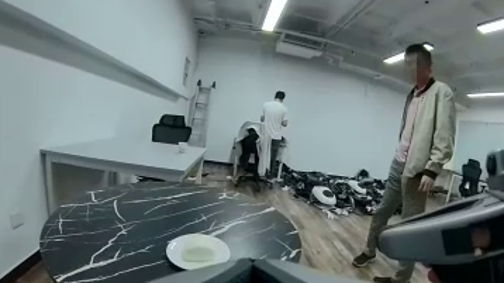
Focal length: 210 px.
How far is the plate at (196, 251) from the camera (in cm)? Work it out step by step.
Physical size ≈ 15.5 cm
Edge pixels: (166, 252), (230, 252)
Apparent size = 230 - 166 = 64 px
Depth = focal length · physical size / apparent size = 210 · 15.5 / 64 = 50.9 cm
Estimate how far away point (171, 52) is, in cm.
285.4
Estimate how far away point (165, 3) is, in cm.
224.2
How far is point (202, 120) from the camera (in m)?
4.543
